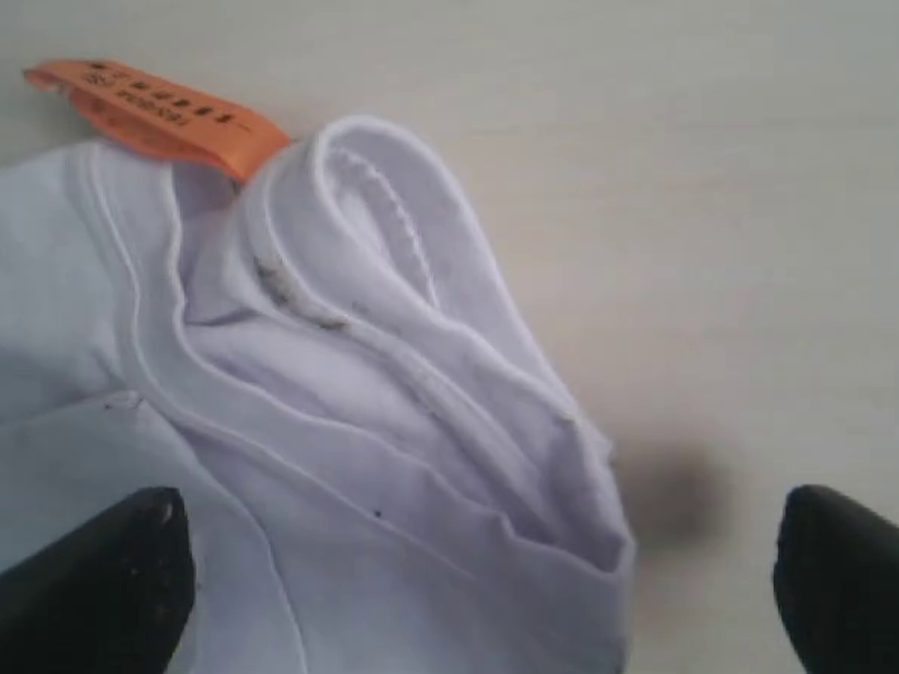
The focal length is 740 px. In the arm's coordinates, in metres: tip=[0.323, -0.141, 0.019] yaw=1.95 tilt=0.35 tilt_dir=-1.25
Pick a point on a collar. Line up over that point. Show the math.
Collar: at (440, 348)
Spot straight below the gripper: (526, 481)
Gap right in the image: about -0.015 m
Gap up in the image: about 0.027 m
Image right, in the arm's axes = (cos(yaw), sin(yaw)) = (cos(1.95), sin(1.95)) = (-0.370, 0.929)
Image up, in the arm's axes = (-sin(yaw), cos(yaw)) = (-0.929, -0.370)
Move = gap right * image right + gap up * image up = -0.015 * (-0.370, 0.929) + 0.027 * (-0.929, -0.370) = (-0.020, -0.024) m
Target = tip + move = (0.323, -0.141) + (-0.020, -0.024) = (0.303, -0.165) m
Length of the move = sqrt((-0.020)^2 + (-0.024)^2) = 0.031 m
Already lined up (within 0.02 m)? 0.031 >= 0.02, so no
